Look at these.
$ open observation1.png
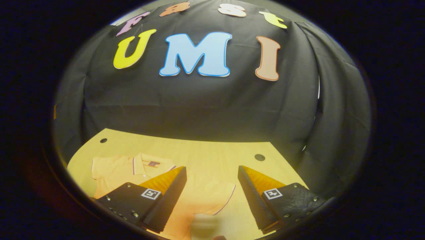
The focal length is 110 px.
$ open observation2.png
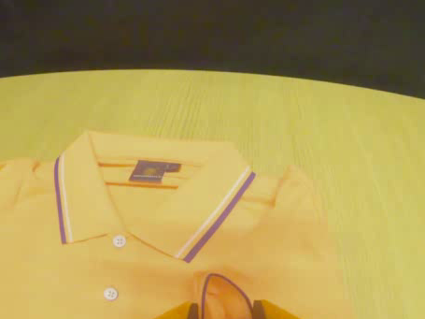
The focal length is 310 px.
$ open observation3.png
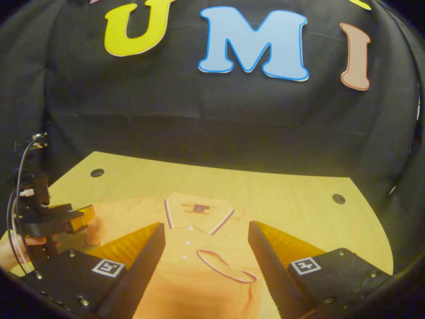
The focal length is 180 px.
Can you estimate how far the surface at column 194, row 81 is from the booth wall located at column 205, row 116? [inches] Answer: Approximately 5.4 inches
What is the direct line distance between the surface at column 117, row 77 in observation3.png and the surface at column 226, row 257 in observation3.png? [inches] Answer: Approximately 27.9 inches
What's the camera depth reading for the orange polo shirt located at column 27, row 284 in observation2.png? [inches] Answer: Approximately 6.3 inches
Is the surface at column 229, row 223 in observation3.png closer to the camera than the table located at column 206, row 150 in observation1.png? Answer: Yes
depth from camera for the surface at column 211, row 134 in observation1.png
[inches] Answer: Approximately 21.8 inches
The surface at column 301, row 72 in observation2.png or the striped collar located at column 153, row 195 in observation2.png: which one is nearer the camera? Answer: The striped collar located at column 153, row 195 in observation2.png
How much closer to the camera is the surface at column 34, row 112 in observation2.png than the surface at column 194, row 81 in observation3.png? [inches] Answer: 7.0 inches
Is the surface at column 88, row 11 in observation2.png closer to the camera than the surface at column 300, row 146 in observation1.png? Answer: Yes
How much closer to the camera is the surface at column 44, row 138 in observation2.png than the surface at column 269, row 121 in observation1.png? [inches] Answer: 10.0 inches
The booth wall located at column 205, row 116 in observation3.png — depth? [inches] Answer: Approximately 21.6 inches
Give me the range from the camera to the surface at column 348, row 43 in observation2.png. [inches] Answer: Approximately 14.2 inches
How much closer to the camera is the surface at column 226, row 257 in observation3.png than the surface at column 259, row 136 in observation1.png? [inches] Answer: 11.1 inches
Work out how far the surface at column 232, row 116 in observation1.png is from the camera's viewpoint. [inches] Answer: Approximately 20.7 inches
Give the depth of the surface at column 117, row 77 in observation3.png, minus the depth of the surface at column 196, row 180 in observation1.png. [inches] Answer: 7.8 inches
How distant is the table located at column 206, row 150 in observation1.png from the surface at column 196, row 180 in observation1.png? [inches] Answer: Approximately 6.8 inches
